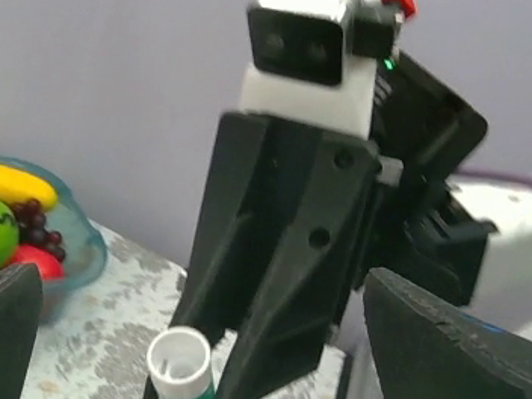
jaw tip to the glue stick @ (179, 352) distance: 47 mm.
